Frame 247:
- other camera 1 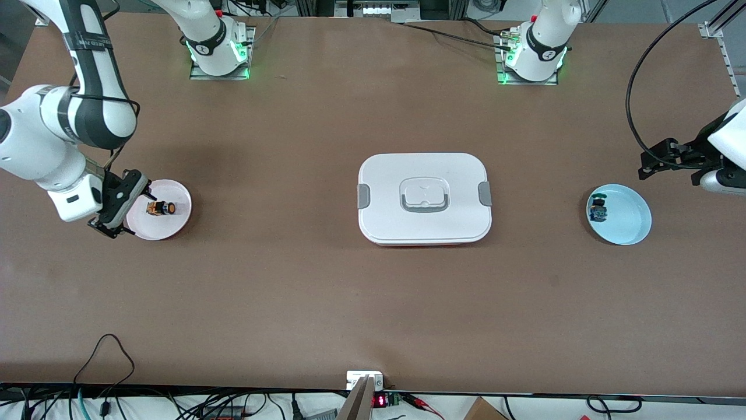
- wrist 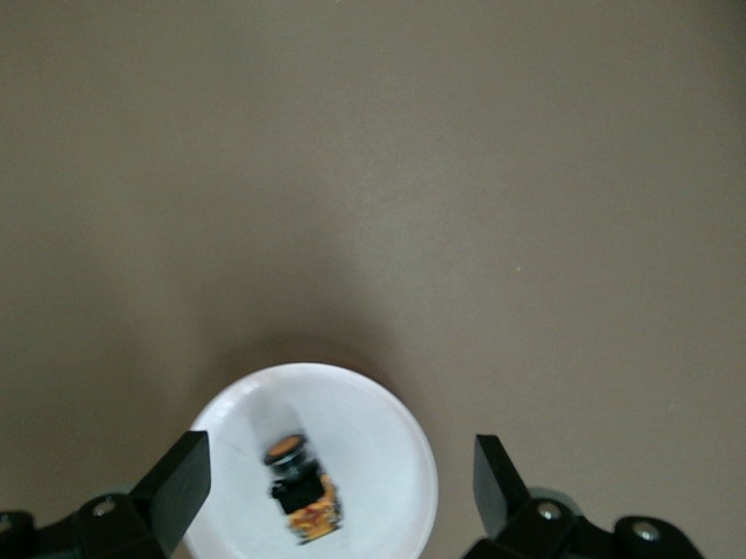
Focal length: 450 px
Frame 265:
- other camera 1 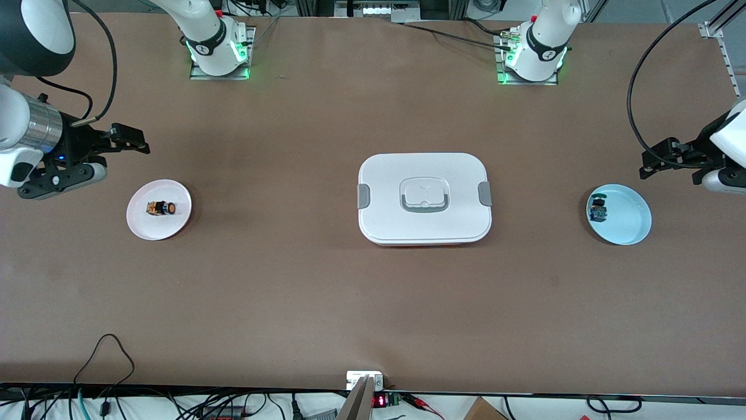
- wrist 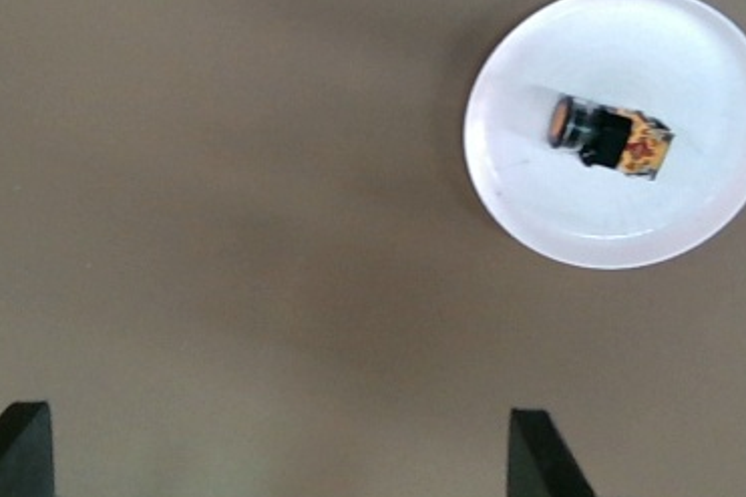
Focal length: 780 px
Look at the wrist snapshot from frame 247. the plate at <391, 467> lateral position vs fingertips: 1 inch to the right
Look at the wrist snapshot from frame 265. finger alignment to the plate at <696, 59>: 9 inches to the right / 3 inches up
